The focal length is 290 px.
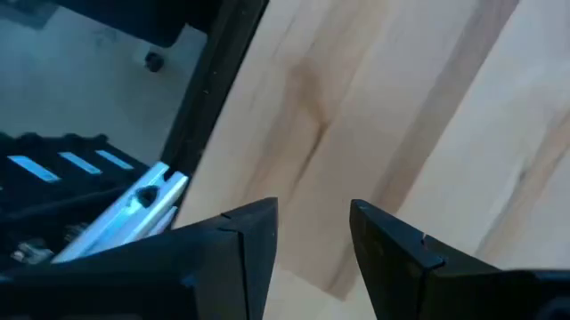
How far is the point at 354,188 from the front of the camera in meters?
0.129

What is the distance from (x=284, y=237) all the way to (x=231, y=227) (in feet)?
0.236

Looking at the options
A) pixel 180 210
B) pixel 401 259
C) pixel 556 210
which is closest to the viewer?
pixel 401 259

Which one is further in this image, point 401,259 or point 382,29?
point 382,29

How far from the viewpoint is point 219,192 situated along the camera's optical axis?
0.478 ft

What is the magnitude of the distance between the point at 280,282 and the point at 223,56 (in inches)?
4.53

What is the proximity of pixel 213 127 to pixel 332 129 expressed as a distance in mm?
60

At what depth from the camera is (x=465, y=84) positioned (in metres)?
0.115

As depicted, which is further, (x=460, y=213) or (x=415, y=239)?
(x=460, y=213)

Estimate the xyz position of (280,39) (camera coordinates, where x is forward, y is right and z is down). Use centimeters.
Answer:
(13.2, -0.4, -5.6)

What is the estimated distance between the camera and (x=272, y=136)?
13.6 centimetres

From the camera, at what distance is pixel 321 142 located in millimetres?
131

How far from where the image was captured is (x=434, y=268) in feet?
0.187

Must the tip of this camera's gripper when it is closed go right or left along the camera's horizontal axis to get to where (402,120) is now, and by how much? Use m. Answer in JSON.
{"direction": "right", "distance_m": 0.038}

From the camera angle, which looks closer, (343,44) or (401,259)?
(401,259)

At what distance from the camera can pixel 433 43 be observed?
0.383 ft

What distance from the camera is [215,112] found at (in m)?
0.143

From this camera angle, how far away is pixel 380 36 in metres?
0.121

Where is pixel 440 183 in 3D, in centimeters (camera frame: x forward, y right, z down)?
(12.0, 6.4, 1.0)

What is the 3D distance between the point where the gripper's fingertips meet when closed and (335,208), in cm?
2.6

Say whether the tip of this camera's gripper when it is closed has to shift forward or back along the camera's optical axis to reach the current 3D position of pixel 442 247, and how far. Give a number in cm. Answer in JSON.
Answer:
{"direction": "back", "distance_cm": 4.3}

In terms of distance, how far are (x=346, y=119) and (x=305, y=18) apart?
0.049 metres

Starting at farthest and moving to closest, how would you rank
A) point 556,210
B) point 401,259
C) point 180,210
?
point 180,210
point 556,210
point 401,259

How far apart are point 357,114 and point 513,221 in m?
0.076

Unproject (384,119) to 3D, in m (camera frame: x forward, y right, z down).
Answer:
(0.124, 0.041, -0.018)

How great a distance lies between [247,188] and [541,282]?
11.9 centimetres

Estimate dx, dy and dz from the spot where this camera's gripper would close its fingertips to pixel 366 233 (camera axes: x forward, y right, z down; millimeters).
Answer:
(-22, 13, 3)
